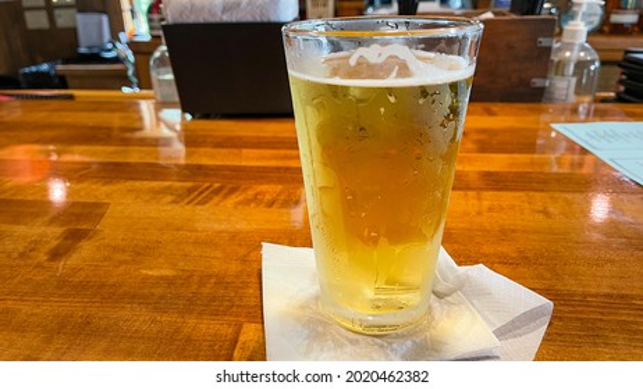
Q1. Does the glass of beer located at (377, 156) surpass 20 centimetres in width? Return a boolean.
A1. False

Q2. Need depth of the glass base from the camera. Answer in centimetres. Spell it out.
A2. Thirty-three centimetres.

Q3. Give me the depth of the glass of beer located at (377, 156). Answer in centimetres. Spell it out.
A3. Thirty centimetres.

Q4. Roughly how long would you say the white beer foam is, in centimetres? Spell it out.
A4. Eight centimetres.

